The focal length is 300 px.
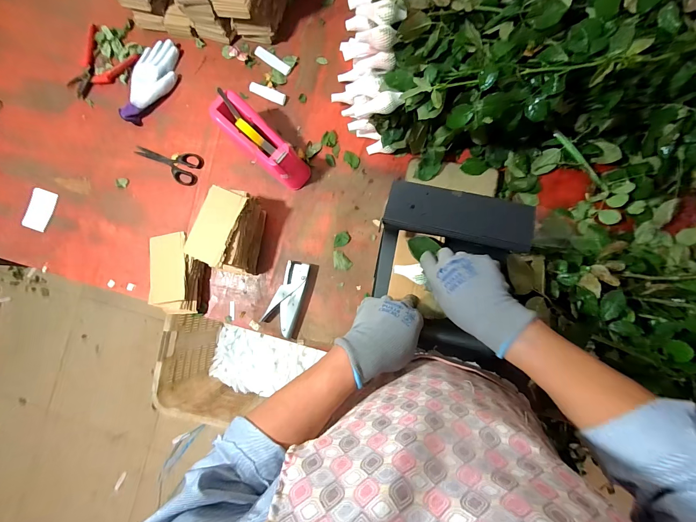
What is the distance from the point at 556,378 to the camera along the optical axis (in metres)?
0.321

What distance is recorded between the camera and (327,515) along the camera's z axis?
0.190 meters

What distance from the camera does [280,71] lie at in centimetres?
67.5

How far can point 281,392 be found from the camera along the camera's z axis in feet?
1.172

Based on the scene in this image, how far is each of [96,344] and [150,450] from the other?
1.875 feet

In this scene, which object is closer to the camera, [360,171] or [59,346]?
[360,171]

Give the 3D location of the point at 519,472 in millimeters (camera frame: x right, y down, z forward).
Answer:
(124, 154, 220)

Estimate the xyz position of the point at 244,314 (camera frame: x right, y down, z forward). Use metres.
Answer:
(-0.218, 0.114, 0.641)

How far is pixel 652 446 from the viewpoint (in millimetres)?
272

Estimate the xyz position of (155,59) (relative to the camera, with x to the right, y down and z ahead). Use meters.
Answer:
(-0.438, -0.458, 0.692)

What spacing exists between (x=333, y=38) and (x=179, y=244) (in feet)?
1.813

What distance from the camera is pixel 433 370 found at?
0.383 meters

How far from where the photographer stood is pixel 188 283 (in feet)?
2.032

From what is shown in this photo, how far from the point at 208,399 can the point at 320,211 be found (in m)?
1.032

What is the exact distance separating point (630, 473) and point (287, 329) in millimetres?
508

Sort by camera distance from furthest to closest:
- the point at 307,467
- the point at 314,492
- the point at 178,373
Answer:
the point at 178,373 → the point at 307,467 → the point at 314,492

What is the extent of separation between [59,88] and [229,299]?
2.146ft

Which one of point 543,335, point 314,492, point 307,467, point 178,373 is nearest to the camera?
point 314,492

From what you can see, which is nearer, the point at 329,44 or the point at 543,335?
the point at 543,335

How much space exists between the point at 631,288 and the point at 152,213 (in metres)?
0.926

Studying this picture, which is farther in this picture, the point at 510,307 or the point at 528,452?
the point at 510,307

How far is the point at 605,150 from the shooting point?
21.85 inches

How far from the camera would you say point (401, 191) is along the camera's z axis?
0.467 meters
